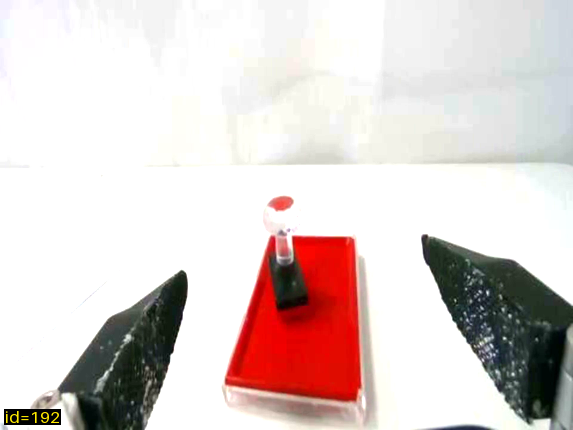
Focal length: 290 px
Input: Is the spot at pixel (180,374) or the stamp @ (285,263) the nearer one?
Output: the spot at pixel (180,374)
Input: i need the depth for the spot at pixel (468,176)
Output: 39.7 cm
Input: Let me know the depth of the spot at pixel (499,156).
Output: 40.3 cm
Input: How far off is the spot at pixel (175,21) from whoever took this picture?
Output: 42.0 cm
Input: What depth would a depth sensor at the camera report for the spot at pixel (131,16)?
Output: 42.9 cm
